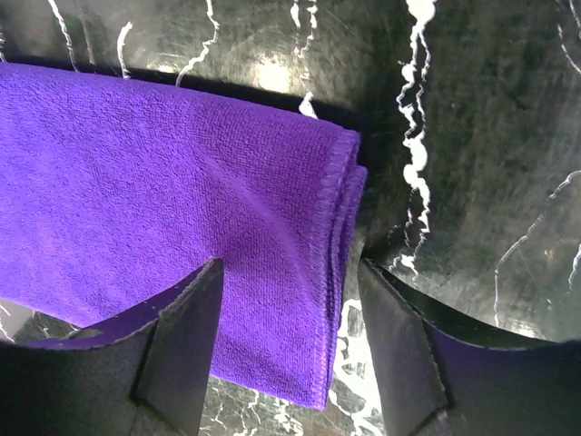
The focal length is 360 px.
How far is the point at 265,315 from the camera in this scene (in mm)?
156

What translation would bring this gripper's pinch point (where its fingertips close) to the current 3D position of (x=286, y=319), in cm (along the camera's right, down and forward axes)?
(-0.2, 2.2, 0.3)

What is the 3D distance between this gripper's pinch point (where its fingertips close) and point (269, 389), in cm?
6.8

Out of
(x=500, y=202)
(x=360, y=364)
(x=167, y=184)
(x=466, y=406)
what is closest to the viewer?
(x=466, y=406)

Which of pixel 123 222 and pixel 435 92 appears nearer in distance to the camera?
pixel 435 92

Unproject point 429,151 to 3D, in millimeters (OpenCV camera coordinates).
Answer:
(46, -24, 121)

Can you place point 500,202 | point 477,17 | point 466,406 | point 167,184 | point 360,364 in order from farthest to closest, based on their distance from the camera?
point 360,364 → point 167,184 → point 500,202 → point 477,17 → point 466,406

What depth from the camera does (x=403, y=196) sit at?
0.13 m

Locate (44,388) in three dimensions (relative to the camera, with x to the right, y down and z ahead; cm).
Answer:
(-3.4, 2.2, 4.7)

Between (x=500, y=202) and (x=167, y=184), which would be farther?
(x=167, y=184)

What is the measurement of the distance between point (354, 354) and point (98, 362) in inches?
5.76

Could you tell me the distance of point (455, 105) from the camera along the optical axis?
0.11m

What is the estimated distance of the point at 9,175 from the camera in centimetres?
16.9

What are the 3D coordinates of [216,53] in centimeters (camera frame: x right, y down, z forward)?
(-2.8, -6.1, 12.7)

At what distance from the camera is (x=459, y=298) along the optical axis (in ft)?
0.47

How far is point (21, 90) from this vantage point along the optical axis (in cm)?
14.2

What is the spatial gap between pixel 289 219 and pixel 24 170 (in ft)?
0.43

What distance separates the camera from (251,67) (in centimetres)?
12.6

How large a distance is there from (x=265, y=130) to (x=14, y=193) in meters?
0.14

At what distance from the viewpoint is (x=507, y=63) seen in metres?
0.10

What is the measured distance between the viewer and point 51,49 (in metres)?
0.15

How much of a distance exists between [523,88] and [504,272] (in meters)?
0.07

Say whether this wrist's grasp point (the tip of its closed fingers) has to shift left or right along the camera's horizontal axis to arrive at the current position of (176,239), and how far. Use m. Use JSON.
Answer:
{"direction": "left", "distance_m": 0.050}

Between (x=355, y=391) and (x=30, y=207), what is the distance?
0.19 m

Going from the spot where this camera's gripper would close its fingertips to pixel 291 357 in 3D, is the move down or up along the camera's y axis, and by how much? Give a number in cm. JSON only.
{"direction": "down", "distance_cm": 4.2}

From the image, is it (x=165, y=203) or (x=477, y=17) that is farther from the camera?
(x=165, y=203)
